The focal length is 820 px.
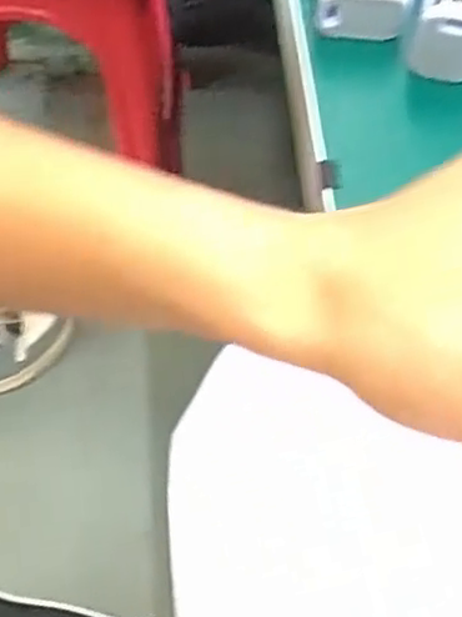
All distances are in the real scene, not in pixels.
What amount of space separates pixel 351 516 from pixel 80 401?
765mm

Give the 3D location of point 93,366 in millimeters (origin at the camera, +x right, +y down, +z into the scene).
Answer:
(-179, 75, 1069)

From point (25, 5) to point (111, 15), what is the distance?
0.092 m

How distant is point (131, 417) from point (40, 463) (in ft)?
0.429

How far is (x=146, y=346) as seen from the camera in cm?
105.6

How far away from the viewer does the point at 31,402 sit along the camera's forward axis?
1070 millimetres

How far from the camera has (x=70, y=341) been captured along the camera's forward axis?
1.066 meters

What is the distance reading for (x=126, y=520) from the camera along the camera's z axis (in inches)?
41.15

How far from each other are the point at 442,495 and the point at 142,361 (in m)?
0.750

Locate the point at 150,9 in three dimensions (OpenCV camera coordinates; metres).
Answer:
(-0.089, -0.329, 0.892)

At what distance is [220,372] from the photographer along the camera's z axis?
371mm

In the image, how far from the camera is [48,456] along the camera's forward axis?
106.3 cm

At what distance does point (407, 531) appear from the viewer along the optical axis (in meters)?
0.339

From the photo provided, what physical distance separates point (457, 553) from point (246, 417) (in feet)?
0.337

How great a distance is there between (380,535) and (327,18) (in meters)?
0.227

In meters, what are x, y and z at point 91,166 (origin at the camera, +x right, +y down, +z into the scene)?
(-0.038, -0.039, 0.222)

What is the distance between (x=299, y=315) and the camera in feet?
0.588

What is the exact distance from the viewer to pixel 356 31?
1.228 ft
